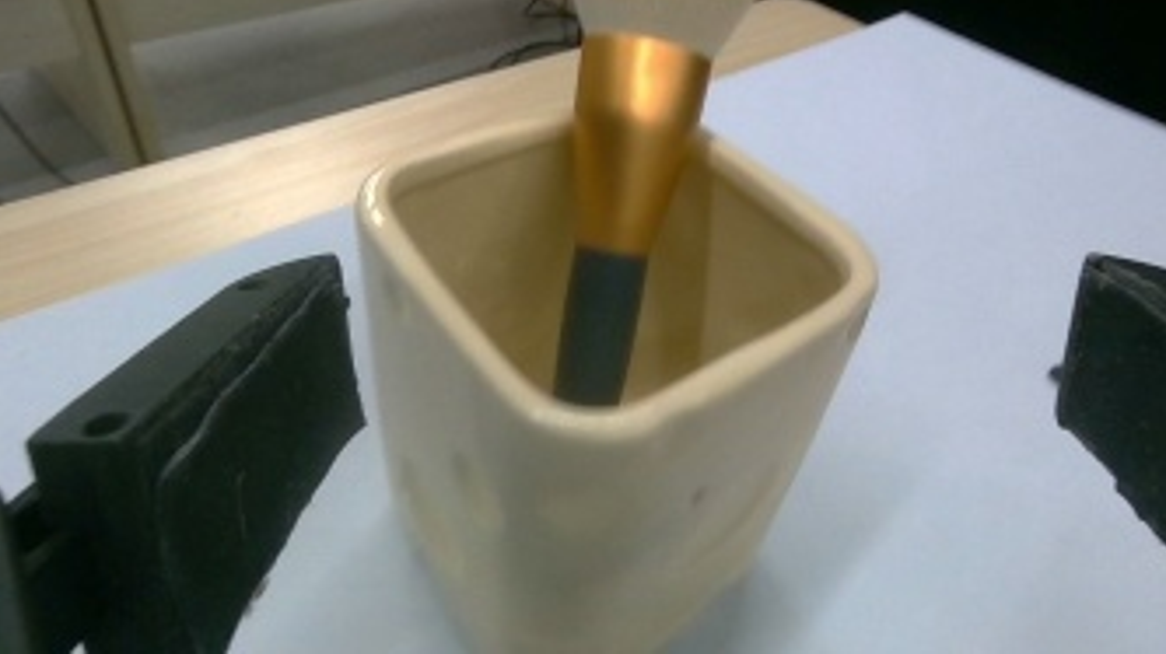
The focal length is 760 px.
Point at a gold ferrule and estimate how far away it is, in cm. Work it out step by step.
Location: (646, 78)
Edge pixels: (600, 245), (652, 38)
Apparent size = √((652 - 600)² + (245 - 38)²) = 213 px
Real size ≈ 4.5 cm
Distance from the camera = focal length · real size / apparent size = 760 · 4.5 / 213 = 16.1 cm
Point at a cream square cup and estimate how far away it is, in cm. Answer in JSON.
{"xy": [586, 512], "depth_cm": 11.9}
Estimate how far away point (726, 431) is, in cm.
12.6
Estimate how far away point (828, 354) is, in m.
0.142
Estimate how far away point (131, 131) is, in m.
1.266
